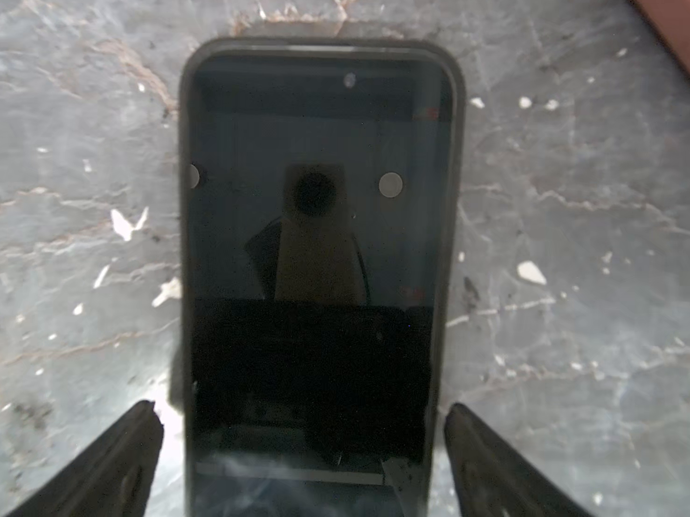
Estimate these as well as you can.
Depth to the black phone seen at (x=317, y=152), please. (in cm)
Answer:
9.1
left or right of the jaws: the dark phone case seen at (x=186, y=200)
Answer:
left
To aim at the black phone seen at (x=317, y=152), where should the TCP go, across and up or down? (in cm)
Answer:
right: 0.3, up: 6.8
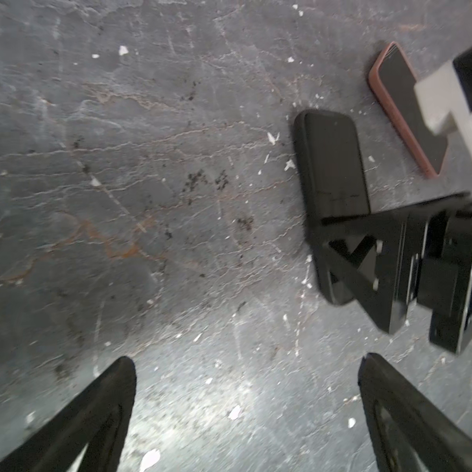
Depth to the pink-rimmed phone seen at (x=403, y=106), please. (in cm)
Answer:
30.0
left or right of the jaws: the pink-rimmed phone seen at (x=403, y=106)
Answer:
right
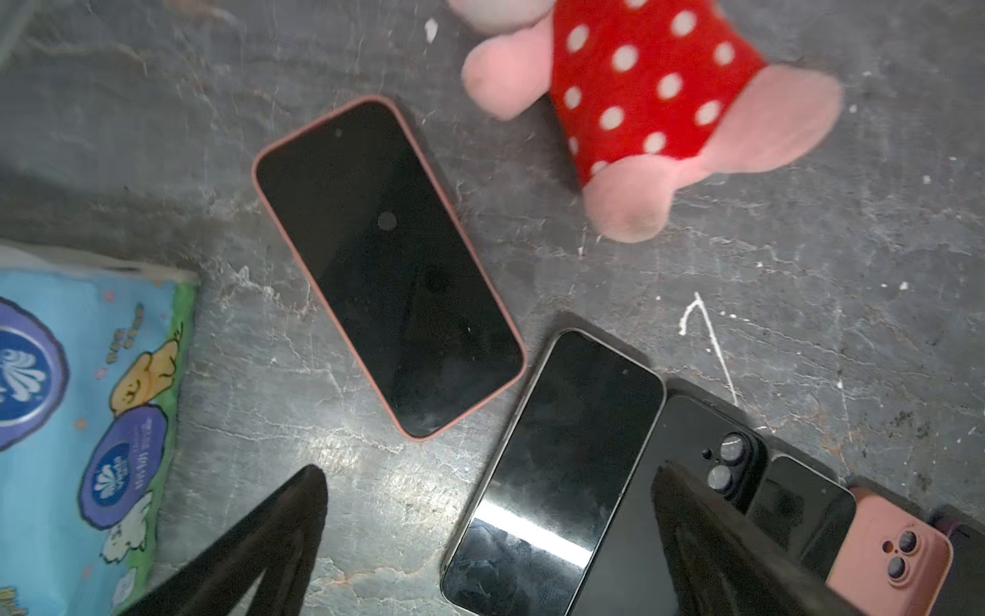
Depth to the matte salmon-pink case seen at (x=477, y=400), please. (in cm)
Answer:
17.7
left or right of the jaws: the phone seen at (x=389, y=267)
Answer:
left
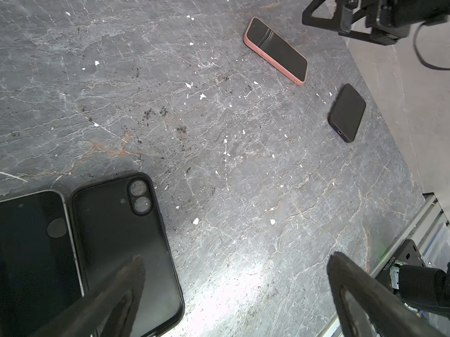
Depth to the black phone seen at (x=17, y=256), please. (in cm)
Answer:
15.8
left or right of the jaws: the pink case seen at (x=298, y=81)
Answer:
right
